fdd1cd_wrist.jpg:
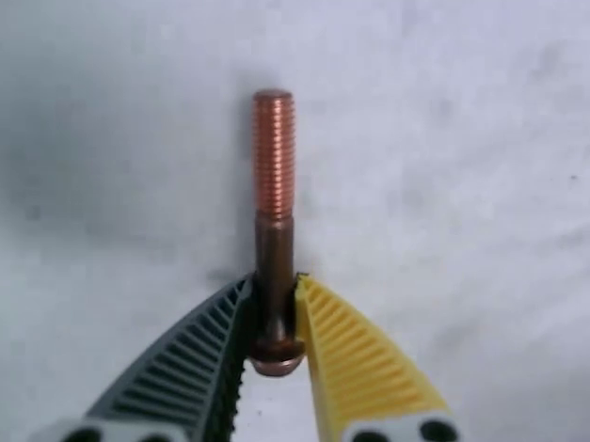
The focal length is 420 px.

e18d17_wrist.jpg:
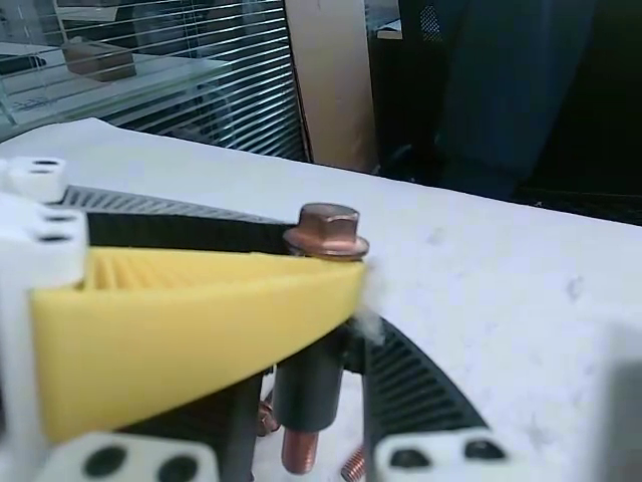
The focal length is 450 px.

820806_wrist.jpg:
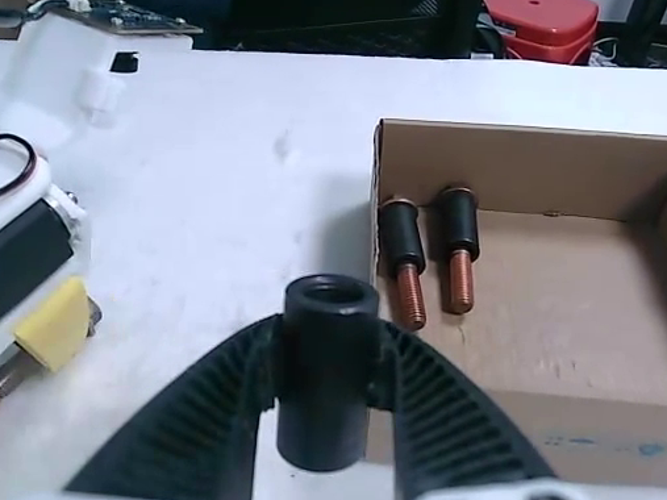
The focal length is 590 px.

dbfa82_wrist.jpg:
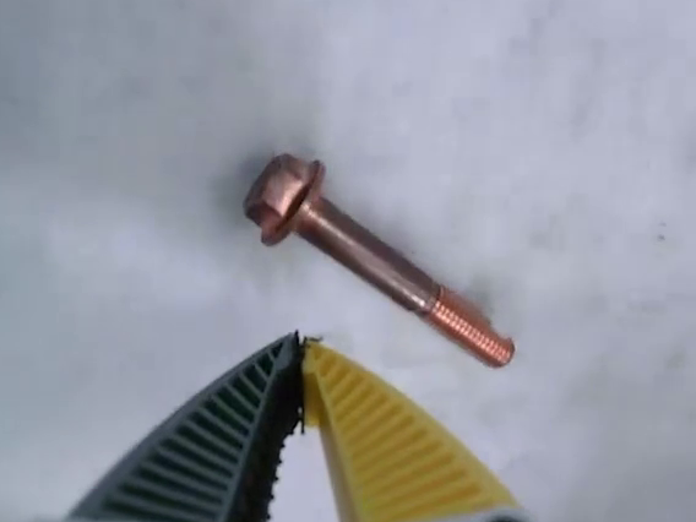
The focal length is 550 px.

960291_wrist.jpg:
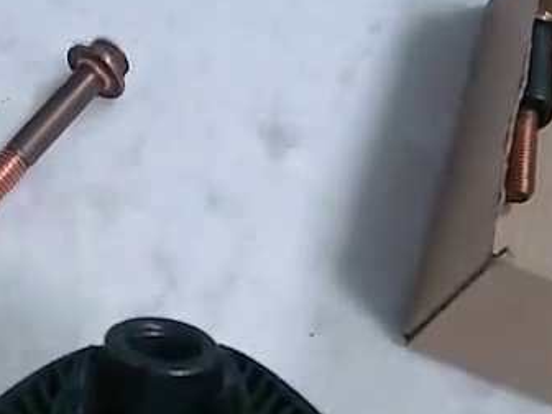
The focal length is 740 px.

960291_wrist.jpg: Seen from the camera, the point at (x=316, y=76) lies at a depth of 26.6 centimetres.
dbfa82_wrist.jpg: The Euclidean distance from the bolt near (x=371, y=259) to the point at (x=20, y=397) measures 11.2 centimetres.
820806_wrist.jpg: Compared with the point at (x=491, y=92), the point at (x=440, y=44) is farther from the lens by 38.1 centimetres.
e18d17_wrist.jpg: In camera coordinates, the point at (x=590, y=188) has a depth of 70.8 centimetres.
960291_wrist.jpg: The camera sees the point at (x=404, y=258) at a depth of 22.9 centimetres.
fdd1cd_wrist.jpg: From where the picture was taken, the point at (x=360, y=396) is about 8.6 centimetres away.
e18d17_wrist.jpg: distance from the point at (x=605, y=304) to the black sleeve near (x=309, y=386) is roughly 31.4 centimetres
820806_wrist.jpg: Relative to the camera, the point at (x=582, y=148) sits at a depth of 28.4 centimetres.
